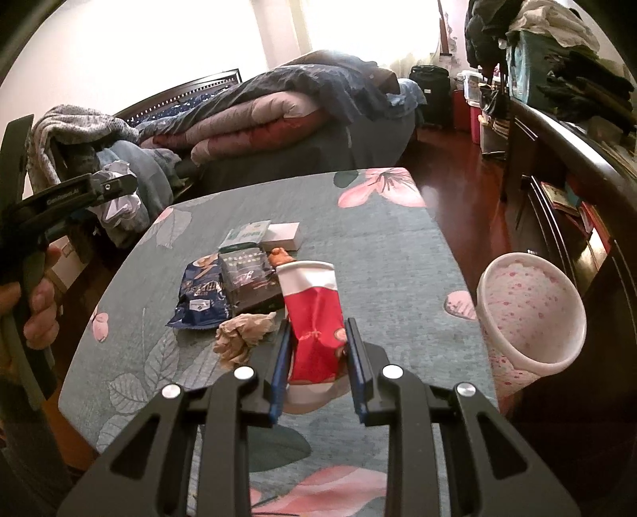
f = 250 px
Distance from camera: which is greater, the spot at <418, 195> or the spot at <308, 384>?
spot at <418, 195>
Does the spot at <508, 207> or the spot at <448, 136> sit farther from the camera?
spot at <448, 136>
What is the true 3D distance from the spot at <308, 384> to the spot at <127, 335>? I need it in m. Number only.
0.310
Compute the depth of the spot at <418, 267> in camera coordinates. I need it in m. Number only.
0.249
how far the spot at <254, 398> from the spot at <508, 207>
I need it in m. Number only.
1.404
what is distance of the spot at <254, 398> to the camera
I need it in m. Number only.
0.064
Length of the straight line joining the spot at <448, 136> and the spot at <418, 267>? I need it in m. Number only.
2.532
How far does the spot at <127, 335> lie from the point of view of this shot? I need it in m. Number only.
0.251
